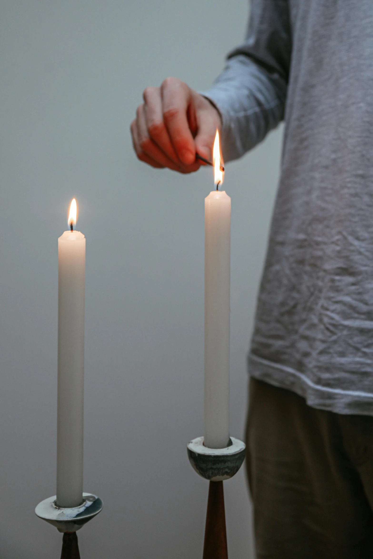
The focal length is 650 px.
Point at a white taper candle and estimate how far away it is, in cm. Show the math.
Position in the image: (70, 367)
Edges: (70, 506), (72, 231)
Size in the image = √((72 − 70)² + (506 − 231)²) = 275 px
True size ≈ 22.3 cm
Distance from the camera = focal length × true size / size in the image = 650 × 22.3 / 275 = 52.7 cm
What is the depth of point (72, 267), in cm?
52.5
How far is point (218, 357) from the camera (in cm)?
54.3
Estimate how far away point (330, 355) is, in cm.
82.0
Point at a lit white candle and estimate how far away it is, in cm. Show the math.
Position in the image: (217, 313)
Edges: (217, 134), (217, 447)
Size in the image = 447 − 134 = 313 px
True size ≈ 26.2 cm
Distance from the camera = focal length × true size / size in the image = 650 × 26.2 / 313 = 54.4 cm
